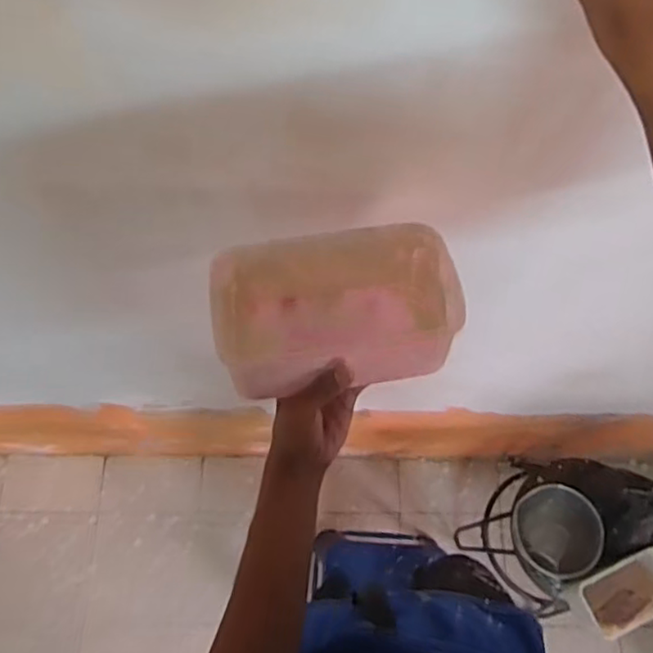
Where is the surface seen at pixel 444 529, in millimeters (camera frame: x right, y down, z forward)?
(354, 605, 1867)

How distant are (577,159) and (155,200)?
0.342 meters

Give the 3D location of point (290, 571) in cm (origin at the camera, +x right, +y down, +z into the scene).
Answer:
(-2.8, 19.6, 50.2)

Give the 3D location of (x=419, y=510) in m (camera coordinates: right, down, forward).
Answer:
(0.280, 0.552, 1.878)

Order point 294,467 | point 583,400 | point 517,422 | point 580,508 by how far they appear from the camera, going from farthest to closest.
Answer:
point 517,422, point 580,508, point 583,400, point 294,467

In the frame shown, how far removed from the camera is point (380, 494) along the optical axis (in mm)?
1863

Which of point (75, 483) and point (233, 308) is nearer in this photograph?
point (233, 308)

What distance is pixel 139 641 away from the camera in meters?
1.794

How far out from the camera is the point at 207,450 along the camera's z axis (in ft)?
6.276

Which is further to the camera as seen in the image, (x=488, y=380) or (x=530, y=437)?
(x=530, y=437)

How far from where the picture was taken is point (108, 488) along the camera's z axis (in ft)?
6.073

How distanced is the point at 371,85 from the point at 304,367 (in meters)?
0.204

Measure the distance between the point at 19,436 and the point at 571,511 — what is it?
145.4 centimetres

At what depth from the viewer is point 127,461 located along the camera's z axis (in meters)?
1.866

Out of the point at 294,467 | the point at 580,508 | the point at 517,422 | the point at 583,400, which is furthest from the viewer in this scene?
the point at 517,422

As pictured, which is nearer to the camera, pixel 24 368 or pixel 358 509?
pixel 24 368

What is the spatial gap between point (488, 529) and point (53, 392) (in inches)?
45.66

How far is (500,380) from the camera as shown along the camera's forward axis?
1.173 metres

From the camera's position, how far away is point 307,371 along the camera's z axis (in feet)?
1.538

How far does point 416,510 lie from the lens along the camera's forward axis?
6.160 ft

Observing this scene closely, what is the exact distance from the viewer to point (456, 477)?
1905 millimetres

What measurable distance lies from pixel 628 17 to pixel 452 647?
1.283ft

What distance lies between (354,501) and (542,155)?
1.524 metres
